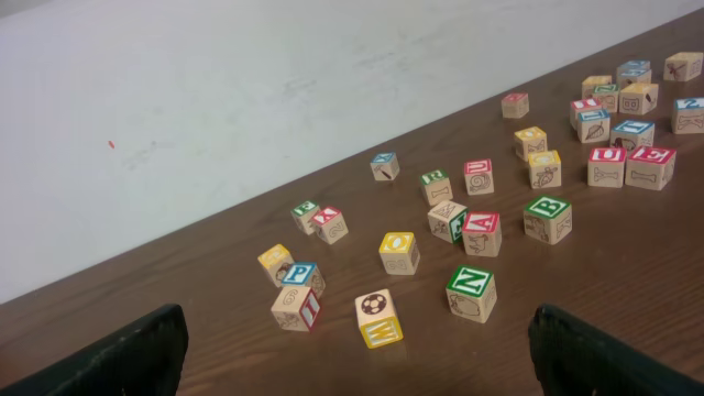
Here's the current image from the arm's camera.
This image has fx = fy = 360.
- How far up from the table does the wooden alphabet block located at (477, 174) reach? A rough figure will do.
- about 31 mm
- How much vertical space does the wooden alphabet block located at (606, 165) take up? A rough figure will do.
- about 31 mm
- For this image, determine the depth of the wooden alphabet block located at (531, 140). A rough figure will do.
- about 436 mm
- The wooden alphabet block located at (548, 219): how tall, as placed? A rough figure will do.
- about 31 mm
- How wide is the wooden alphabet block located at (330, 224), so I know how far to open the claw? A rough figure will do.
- about 34 mm
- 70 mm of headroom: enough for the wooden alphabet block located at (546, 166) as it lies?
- yes
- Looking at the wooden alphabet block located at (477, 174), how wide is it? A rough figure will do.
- about 29 mm
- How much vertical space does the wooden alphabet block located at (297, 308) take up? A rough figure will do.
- about 31 mm
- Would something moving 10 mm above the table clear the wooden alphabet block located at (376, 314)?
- no
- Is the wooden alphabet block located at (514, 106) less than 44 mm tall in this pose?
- yes
